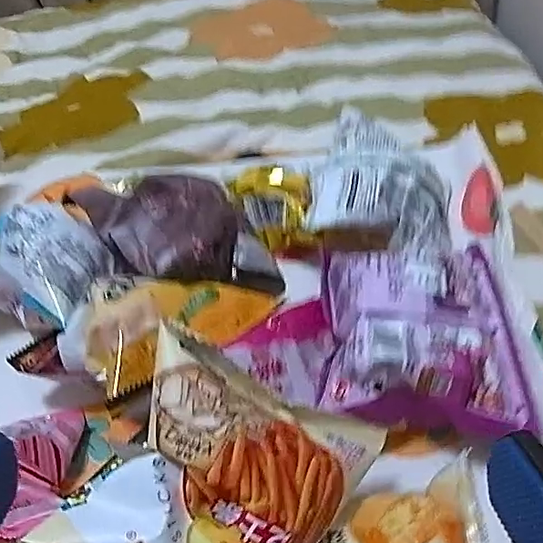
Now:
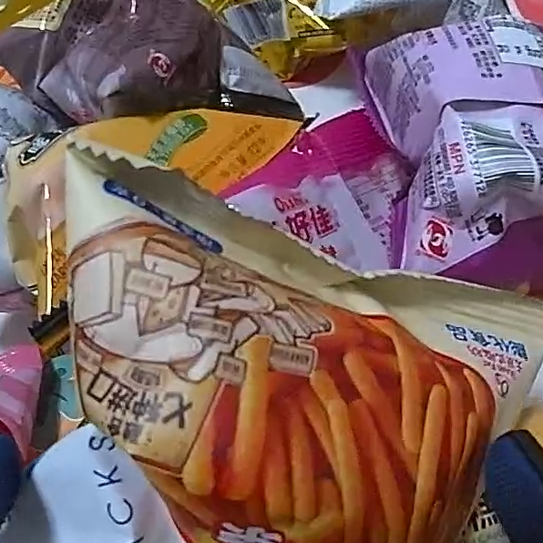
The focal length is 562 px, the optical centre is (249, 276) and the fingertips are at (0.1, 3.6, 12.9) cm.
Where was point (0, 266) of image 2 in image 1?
[75, 356]
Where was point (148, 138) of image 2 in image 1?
[183, 300]
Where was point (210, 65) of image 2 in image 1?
[227, 248]
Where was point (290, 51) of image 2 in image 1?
[284, 237]
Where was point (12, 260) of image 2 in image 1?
[85, 355]
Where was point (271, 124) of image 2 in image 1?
[259, 298]
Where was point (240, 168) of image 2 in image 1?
[235, 327]
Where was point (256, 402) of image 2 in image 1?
[239, 449]
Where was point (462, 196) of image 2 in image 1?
[358, 369]
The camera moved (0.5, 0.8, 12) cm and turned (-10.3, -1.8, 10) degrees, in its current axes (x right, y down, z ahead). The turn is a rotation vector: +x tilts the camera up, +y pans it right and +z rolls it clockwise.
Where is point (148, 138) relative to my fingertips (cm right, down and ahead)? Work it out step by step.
In image 1: (183, 300)
Lens distortion: small
With the camera's turn undone = (183, 300) rotated by (10.3, 1.8, -10) degrees = (197, 209)
Parallax in y = 209 - 138 = 71 px
Pixels from centre = 209 - 276 = -67 px
Depth = (focal length * move down - pixels from centre * move ahead) / parallax = (562 * 0.8 - (-67) * 12) / 71 = (449.6 - (-804)) / 71 = 1253.6 / 71 = 17.7 cm
Right of the camera ≈ -3.2 cm
Down from the camera ≈ -4.5 cm
Offset = (right, down, depth) - fingertips = (-3.2, -4.5, 17.7) - (0.1, 3.6, 12.9) = (-3.3, -8.1, 4.8) cm
Between the fingers? no
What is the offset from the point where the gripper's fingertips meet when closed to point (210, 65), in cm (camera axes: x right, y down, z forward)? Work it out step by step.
In image 1: (227, 248)
Lens distortion: too large to triangulate
Estimated depth ≈ 21.1 cm
Right of the camera ≈ -1.5 cm
Down from the camera ≈ -8.4 cm
Offset = (right, down, depth) - fingertips = (-1.5, -8.4, 21.1) - (0.1, 3.6, 12.9) = (-1.6, -12.0, 8.2) cm
Between the fingers? no
